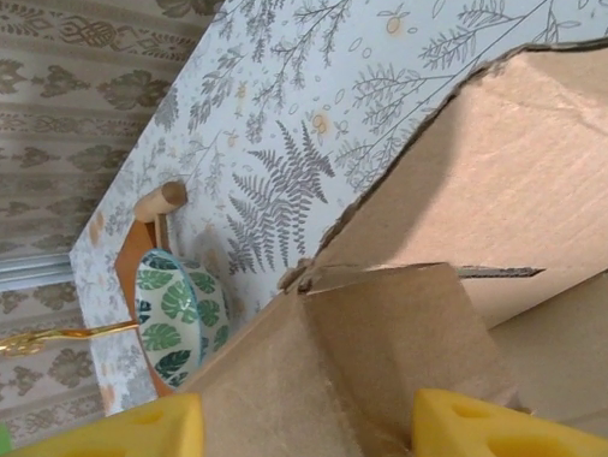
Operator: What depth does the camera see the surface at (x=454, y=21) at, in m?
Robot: Roughly 0.237 m.
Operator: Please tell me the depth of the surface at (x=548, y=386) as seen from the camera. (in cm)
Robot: It's about 21.6 cm away.
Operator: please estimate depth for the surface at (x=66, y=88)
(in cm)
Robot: That's 44.8 cm.
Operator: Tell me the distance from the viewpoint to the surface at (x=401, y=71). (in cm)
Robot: About 26.4 cm.
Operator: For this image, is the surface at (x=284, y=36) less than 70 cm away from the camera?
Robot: Yes.
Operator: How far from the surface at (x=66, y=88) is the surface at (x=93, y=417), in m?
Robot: Best guess: 0.591 m.
